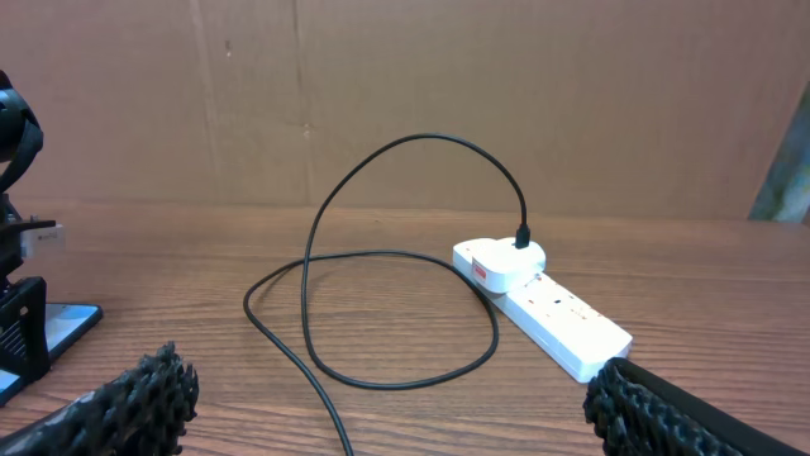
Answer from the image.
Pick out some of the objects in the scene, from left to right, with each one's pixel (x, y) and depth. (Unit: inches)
white power plug: [498, 266], 15.4 in
white power strip: [577, 337], 13.4 in

